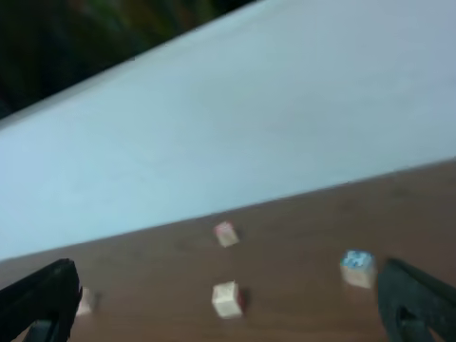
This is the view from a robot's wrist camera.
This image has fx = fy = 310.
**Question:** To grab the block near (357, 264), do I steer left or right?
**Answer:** right

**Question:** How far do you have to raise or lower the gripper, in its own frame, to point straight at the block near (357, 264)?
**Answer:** down 184 mm

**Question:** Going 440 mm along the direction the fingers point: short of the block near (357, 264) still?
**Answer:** no

